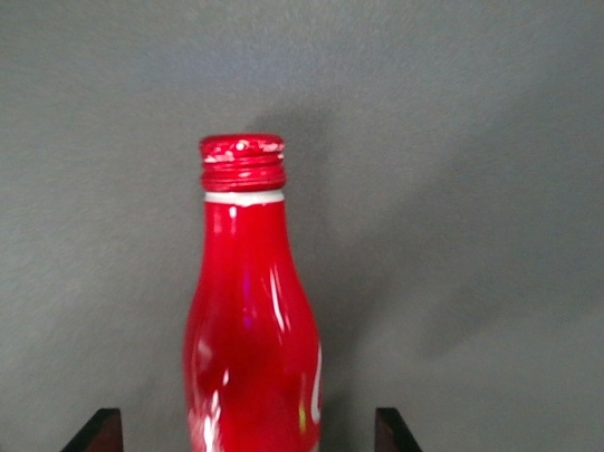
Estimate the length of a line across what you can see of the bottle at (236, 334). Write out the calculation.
Real span ≈ 4.5 cm
Edges: (185, 334), (317, 334)
Apparent span = 317 − 185 = 132 px
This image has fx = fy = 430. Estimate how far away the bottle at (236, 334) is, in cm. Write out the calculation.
Distance = focal length × real span ÷ apparent span = 430 × 4.5 ÷ 132 = 14.7 cm
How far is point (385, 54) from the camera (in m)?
0.155
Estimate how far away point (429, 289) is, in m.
0.177
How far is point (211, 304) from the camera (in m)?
0.139
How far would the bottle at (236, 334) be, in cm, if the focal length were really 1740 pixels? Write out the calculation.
Distance = focal length × real span ÷ apparent span = 1740 × 4.5 ÷ 132 = 59.3 cm
